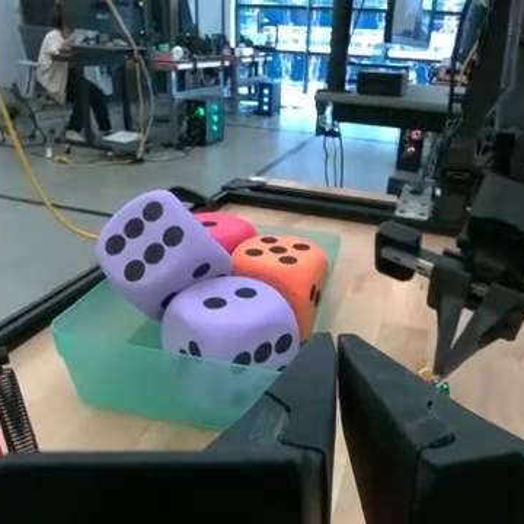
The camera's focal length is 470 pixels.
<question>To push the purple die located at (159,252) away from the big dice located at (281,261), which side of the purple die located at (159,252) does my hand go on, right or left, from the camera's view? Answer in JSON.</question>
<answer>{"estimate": "right"}</answer>
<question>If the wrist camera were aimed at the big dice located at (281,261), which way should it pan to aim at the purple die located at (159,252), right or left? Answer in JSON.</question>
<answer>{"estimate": "left"}</answer>
